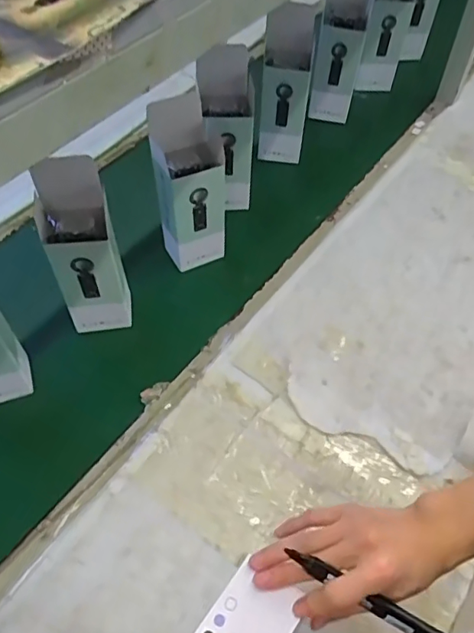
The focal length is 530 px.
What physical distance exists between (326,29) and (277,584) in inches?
35.88

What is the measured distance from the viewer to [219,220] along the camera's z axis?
854 mm

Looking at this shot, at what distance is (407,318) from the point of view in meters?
0.805

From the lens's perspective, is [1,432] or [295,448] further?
[1,432]

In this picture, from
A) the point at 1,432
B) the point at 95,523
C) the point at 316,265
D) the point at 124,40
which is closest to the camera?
the point at 124,40

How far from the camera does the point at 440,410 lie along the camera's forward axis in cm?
73.5

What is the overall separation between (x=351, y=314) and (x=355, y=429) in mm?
185

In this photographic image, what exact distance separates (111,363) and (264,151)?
0.525 m

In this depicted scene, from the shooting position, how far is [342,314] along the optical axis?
81.1 centimetres

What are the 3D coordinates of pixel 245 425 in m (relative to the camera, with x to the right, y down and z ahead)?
(0.011, 0.144, 0.702)

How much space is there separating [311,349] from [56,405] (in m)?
0.381

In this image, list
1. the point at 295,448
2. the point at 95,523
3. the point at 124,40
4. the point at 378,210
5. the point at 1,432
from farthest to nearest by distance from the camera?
the point at 378,210 → the point at 1,432 → the point at 295,448 → the point at 95,523 → the point at 124,40

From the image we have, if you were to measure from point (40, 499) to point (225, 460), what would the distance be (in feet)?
0.997

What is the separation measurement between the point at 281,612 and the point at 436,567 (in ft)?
0.426

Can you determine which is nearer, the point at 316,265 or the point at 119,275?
the point at 119,275

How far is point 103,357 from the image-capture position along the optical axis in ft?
2.610

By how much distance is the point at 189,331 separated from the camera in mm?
862

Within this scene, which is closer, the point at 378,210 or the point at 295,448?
the point at 295,448

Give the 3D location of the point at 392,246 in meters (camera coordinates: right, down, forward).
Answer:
(0.257, -0.115, 0.875)

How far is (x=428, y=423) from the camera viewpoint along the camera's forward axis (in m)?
0.726

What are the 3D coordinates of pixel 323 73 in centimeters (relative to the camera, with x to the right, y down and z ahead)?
(16.9, -47.5, 103.7)

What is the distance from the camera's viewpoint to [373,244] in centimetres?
88.7

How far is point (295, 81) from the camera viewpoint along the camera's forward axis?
3.005 feet
